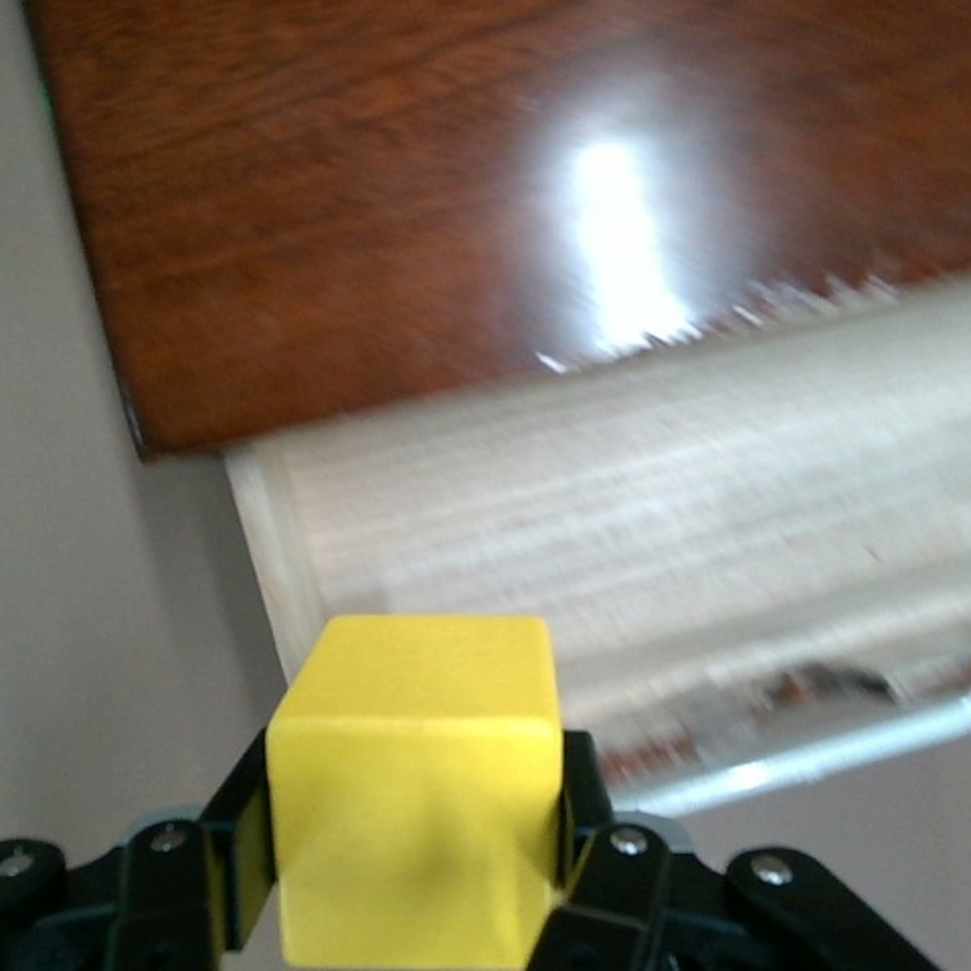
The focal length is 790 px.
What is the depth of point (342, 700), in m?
0.139
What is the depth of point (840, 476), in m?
0.304
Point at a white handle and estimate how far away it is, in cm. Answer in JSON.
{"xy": [840, 739], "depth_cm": 27.2}
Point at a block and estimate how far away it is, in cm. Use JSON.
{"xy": [417, 779], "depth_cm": 13.1}
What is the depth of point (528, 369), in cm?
20.5
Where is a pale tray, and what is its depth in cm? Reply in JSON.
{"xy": [680, 537], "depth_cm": 30.0}
